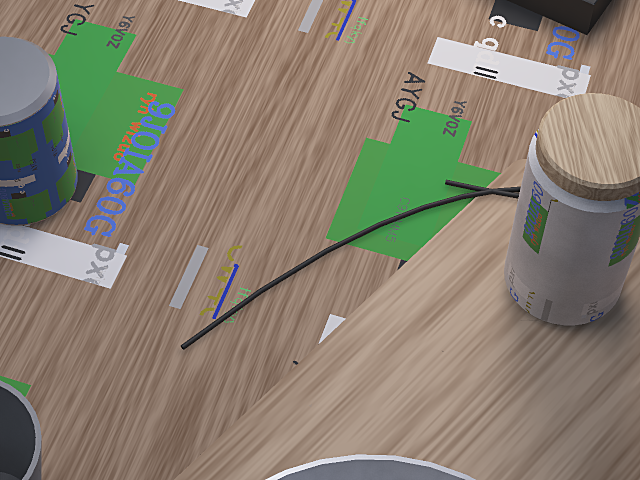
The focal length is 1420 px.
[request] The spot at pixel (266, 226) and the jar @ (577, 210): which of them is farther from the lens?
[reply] spot at pixel (266, 226)
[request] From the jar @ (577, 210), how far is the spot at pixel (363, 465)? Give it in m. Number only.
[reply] 0.188
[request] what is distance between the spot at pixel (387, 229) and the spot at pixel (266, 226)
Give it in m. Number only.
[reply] 0.081
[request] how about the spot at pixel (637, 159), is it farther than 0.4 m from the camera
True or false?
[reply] true
